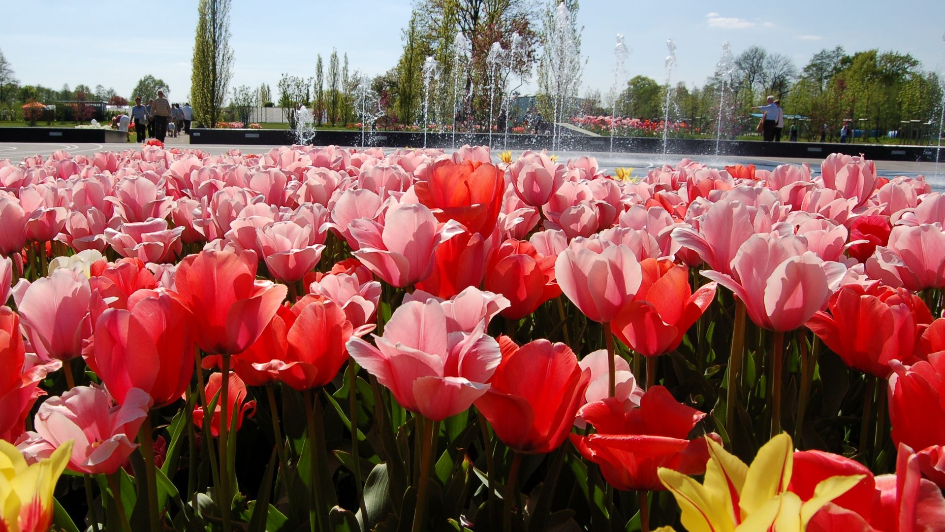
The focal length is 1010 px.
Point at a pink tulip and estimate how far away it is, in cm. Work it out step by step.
Position in the image: (429, 361)
Endpoints: (352, 338), (489, 378)
Size in pixels = √((489 − 352)² + (378 − 338)²) = 143 px
Physical size ≈ 8.9 cm
Depth = focal length × physical size ÷ size in pixels = 1010 × 8.9 ÷ 143 = 62.9 cm
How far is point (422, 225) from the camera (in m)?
0.852
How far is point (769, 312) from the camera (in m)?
0.748
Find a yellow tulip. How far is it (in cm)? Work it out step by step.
Position in the image: (748, 492)
Endpoints: (673, 494), (862, 477)
Size in pixels = √((862 − 673)² + (494 − 477)²) = 190 px
Physical size ≈ 9.3 cm
Depth = focal length × physical size ÷ size in pixels = 1010 × 9.3 ÷ 190 = 49.4 cm
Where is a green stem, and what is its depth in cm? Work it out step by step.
Position in the image: (354, 433)
Endpoints: (350, 359), (361, 514)
Size in pixels = √((361 − 350)² + (514 − 359)²) = 155 px
Physical size ≈ 12.5 cm
Depth = focal length × physical size ÷ size in pixels = 1010 × 12.5 ÷ 155 = 81.5 cm
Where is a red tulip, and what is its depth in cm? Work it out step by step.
Position in the image: (643, 439)
Endpoints: (571, 441), (720, 439)
Size in pixels = √((720 − 571)² + (441 − 439)²) = 149 px
Physical size ≈ 9.6 cm
Depth = focal length × physical size ÷ size in pixels = 1010 × 9.6 ÷ 149 = 65.1 cm
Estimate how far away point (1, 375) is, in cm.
66.8
